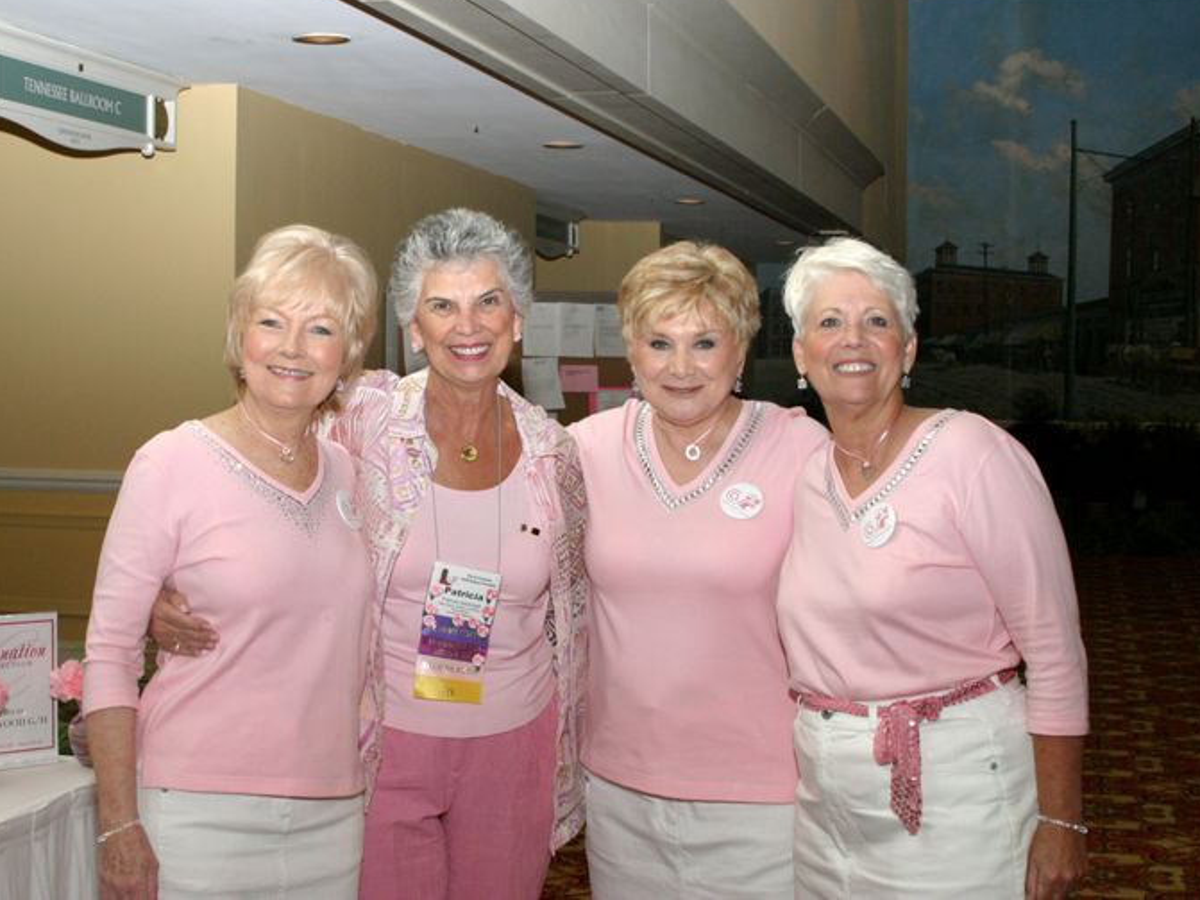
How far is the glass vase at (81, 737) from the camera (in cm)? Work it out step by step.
Endpoints: (79, 713), (86, 767)
Physical span ≈ 9.6 cm
Span in pixels = √((86 − 79)² + (767 − 713)²) = 54 px
Focal length ≈ 1580 px
Depth = focal length × physical span ÷ span in pixels = 1580 × 9.6 ÷ 54 = 280.9 cm
